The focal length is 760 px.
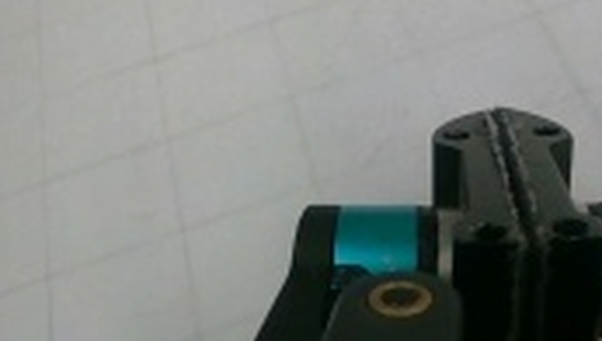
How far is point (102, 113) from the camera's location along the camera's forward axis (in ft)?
0.493

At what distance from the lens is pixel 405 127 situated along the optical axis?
0.130m

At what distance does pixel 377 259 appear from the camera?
0.071m

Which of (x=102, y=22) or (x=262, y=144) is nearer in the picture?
(x=262, y=144)

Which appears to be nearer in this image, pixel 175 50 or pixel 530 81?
pixel 530 81

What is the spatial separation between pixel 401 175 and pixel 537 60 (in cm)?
3.3

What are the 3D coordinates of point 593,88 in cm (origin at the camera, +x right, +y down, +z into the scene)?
(5.0, -1.4, 12.4)

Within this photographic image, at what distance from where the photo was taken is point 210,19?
0.156 metres

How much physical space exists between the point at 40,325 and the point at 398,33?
79 mm

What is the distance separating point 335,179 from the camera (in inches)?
5.05

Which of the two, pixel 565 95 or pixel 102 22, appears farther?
pixel 102 22

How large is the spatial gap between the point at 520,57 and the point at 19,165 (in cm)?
9.4

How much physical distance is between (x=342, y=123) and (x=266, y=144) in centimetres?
1.4

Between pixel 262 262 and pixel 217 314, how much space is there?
0.41 inches

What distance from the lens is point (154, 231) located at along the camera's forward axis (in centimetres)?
13.3

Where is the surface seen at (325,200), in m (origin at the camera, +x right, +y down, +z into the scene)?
(0.004, 0.005, 0.127)

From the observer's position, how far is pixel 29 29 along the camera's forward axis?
0.169m

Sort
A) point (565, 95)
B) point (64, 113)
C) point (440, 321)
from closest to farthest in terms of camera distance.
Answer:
point (440, 321) < point (565, 95) < point (64, 113)

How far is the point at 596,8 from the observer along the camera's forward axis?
0.132 meters

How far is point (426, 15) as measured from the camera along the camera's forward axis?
0.142m

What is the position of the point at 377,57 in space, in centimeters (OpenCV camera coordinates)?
(1.4, -2.1, 14.0)

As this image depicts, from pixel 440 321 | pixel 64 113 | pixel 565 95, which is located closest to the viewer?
pixel 440 321

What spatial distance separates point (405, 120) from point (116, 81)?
0.059 m
